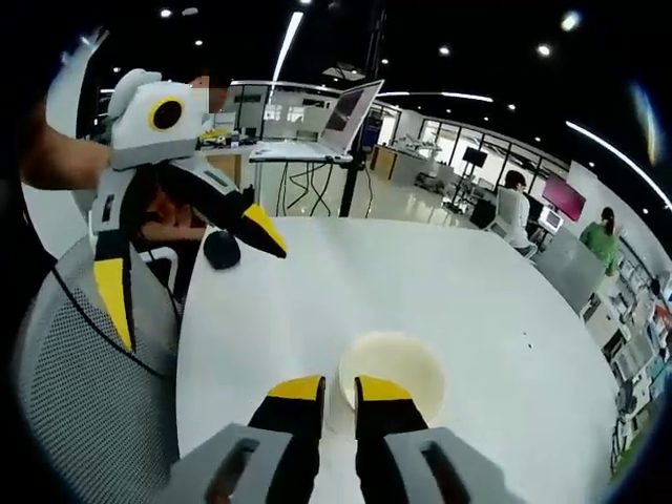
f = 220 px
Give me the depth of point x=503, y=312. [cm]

I'd say 39.2 cm.

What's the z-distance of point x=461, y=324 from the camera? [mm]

I'd say 338 mm.

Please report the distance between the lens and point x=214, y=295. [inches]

Around 11.4 in.

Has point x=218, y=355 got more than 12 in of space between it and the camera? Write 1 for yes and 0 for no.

0

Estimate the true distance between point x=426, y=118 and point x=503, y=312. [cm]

My estimate is 625.6 cm.

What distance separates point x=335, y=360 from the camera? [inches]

Roughly 9.9 in.

